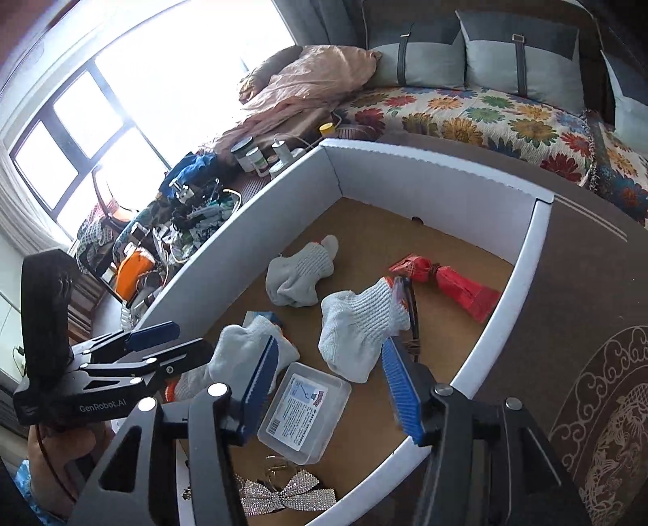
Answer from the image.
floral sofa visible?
yes
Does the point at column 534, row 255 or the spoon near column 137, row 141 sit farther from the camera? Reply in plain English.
I can't find the spoon in this picture.
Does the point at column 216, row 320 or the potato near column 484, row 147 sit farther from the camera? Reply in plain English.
I don't see a potato.
